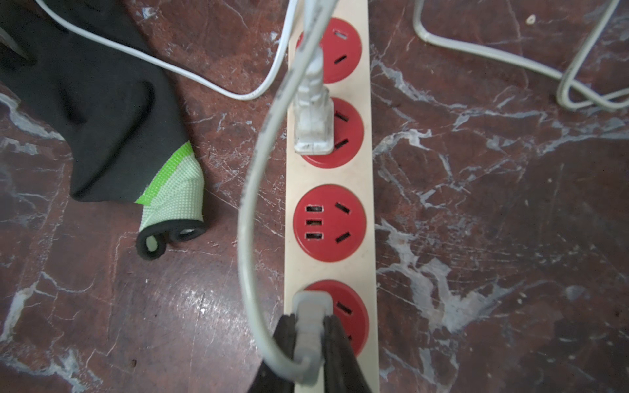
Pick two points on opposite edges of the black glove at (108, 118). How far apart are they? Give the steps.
Actual span ≈ 18.8 cm
Endpoints: (47, 19), (184, 241)
Span in pixels = sqrt((184 - 47)^2 + (241 - 19)^2) = 261 px
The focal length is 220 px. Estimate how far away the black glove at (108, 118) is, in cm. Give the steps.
Distance = focal length * actual span / span in pixels = 220 * 18.8 / 261 = 15.8 cm
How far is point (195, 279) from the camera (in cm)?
14.7
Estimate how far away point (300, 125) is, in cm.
10.1
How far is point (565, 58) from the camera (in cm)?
13.9
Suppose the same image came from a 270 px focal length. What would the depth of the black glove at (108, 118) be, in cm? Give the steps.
Distance = focal length * actual span / span in pixels = 270 * 18.8 / 261 = 19.4 cm
